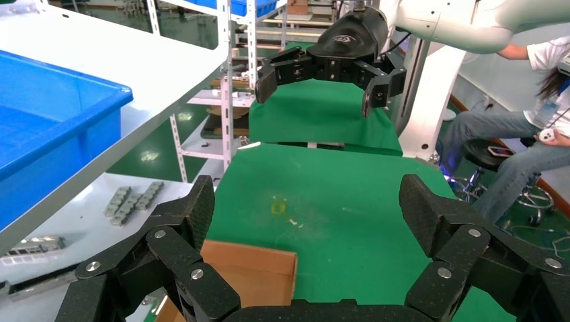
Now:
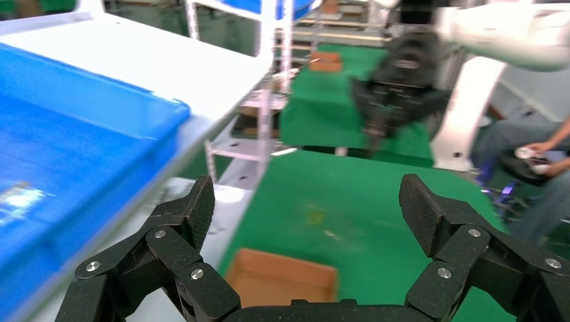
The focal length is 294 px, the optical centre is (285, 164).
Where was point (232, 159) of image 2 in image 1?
[206, 160]
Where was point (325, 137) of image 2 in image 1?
[295, 132]
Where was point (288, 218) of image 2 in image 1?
[252, 209]
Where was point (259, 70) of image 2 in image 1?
[216, 61]
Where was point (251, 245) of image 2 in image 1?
[212, 236]
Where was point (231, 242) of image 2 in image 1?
hidden
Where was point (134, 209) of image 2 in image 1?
[69, 195]
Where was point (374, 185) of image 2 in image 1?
[339, 174]
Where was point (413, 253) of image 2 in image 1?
[375, 236]
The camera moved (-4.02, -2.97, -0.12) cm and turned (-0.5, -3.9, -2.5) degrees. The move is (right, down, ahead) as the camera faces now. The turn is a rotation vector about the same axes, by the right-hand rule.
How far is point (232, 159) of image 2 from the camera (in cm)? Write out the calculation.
Same point in image 1: (206, 160)
Lens distortion: small
Corrected for the turn = (206, 160) rotated by (0.5, 3.9, 2.5) degrees = (227, 155)
Parallax in x = 227 - 232 = -5 px, too small to triangulate
Depth by eye: about 235.3 cm
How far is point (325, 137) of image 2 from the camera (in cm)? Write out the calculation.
Same point in image 1: (295, 132)
Lens distortion: small
Corrected for the turn = (295, 132) rotated by (0.5, 3.9, 2.5) degrees = (317, 130)
Parallax in x = 317 - 325 = -8 px, too small to triangulate
Depth by eye: about 133.7 cm
